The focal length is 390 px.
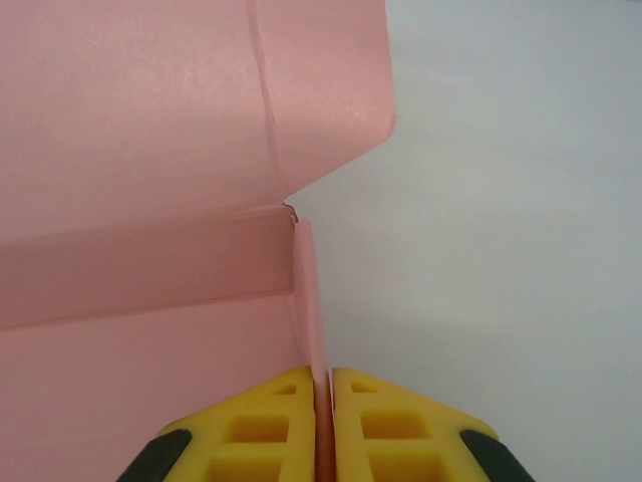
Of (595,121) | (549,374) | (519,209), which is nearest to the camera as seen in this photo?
(549,374)

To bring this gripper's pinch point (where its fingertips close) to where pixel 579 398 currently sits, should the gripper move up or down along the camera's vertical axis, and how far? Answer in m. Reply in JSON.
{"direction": "down", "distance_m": 0.027}

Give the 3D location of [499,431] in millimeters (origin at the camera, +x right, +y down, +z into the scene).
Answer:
(66, 71, 145)

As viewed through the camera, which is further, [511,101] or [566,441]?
[511,101]

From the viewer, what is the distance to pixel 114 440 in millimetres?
132

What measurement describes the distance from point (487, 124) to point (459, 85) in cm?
3.7

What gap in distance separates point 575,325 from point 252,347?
141mm

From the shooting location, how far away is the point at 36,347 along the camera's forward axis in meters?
0.14

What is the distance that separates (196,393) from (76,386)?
0.138ft

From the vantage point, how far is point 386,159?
0.22m

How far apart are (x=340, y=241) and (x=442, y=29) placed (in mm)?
206

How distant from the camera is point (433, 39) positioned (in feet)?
0.93

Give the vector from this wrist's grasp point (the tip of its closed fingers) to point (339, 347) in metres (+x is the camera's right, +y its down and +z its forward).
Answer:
(0.006, 0.008, 0.065)

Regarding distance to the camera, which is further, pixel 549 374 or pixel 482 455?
pixel 549 374

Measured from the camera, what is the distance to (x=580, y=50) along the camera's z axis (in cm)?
28.8

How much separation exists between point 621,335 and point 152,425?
196 mm

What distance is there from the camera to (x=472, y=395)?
152 millimetres

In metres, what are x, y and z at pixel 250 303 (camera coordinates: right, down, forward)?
(-0.028, 0.024, 0.150)

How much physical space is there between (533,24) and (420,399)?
0.34m

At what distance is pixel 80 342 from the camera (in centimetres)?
14.2

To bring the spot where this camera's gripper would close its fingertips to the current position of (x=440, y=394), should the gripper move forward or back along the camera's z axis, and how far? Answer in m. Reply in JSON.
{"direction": "forward", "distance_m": 0.058}

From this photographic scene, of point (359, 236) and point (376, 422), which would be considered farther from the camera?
point (359, 236)

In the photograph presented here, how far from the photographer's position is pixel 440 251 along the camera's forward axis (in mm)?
190

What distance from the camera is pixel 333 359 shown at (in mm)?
155

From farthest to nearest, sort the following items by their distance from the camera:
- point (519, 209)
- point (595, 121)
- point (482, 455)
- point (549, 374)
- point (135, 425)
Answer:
point (595, 121) > point (519, 209) > point (549, 374) > point (135, 425) > point (482, 455)

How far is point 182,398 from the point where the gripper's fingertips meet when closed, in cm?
7.1

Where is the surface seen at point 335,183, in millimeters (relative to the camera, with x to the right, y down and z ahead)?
(7, -30, 208)
